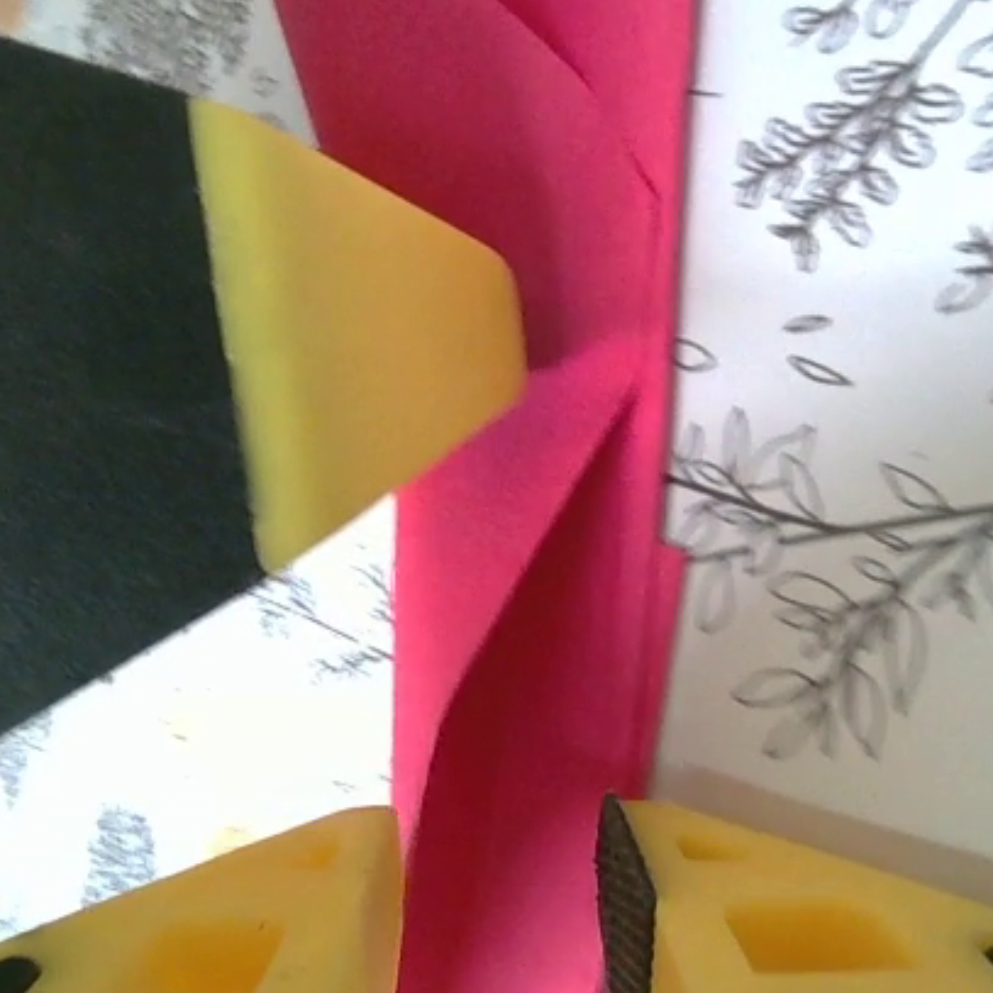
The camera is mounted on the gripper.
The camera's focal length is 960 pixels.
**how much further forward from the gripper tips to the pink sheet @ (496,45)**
About 4.9 centimeters

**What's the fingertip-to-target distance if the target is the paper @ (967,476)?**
About 5.4 centimeters

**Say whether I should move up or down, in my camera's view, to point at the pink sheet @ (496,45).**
Up

